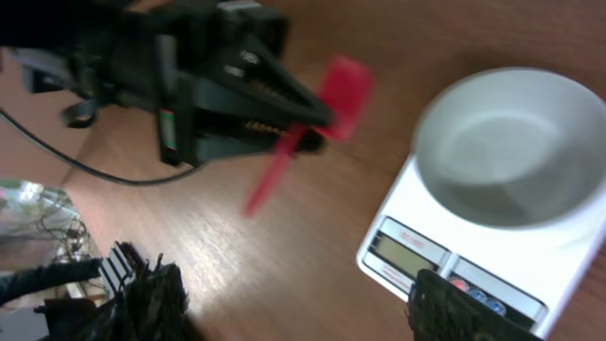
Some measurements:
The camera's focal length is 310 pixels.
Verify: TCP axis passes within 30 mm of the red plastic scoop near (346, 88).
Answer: Nope
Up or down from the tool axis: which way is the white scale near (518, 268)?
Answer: down
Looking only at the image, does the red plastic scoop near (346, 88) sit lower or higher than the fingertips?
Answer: Higher
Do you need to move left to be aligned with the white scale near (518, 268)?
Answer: Nope
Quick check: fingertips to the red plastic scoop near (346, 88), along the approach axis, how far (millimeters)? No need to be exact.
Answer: 128
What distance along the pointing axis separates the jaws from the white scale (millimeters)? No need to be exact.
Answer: 117
